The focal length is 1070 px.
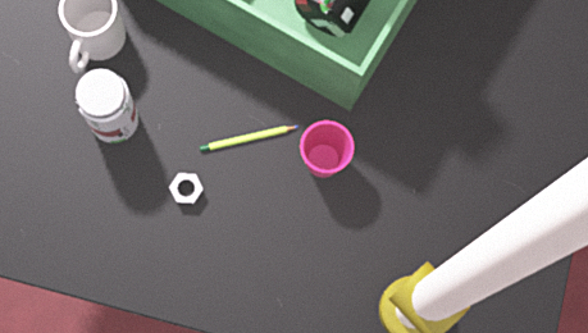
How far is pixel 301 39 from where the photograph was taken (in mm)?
1313

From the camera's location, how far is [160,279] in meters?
1.417

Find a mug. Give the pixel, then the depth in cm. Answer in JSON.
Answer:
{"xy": [91, 17], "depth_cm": 148.3}

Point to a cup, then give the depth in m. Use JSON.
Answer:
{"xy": [326, 147], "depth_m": 1.457}

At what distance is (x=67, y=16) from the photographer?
1.415m

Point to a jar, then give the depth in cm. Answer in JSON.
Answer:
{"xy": [106, 105], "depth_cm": 131.7}

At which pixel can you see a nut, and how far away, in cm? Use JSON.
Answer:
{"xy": [179, 182], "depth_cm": 142.9}

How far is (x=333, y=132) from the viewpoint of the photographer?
140.8cm

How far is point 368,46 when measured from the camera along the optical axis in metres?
1.489

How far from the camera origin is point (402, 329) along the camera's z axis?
1.381m
